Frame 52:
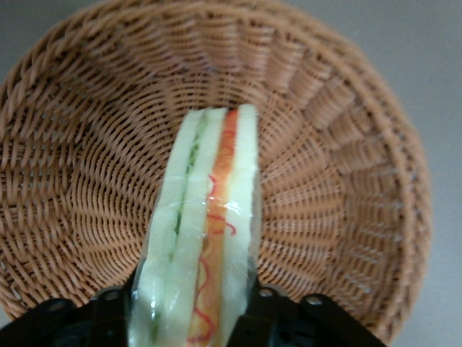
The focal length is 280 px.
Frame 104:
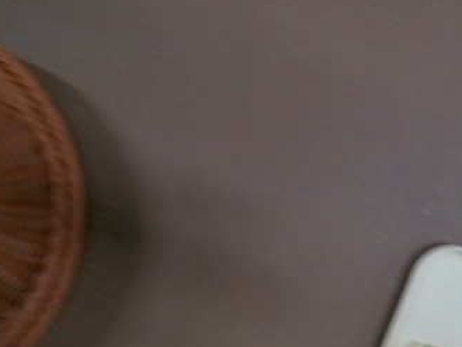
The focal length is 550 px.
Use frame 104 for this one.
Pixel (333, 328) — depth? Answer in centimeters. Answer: 45.1 cm.
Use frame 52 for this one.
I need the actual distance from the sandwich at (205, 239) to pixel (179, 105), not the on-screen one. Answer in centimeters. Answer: 11.0 cm.
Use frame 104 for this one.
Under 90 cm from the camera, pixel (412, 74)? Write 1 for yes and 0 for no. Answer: 1
